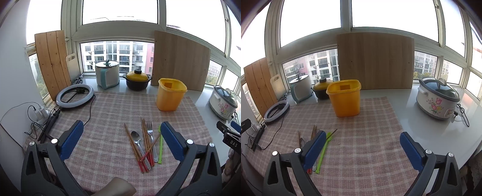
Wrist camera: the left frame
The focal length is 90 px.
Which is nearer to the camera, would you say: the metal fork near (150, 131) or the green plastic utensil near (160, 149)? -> The green plastic utensil
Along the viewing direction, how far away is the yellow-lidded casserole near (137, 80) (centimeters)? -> 56.6 centimeters
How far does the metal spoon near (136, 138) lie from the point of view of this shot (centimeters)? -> 32.9 centimeters
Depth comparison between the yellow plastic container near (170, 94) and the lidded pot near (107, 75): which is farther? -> The lidded pot
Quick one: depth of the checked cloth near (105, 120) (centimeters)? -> 40.3 centimeters
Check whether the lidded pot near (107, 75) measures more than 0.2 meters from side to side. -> Nope
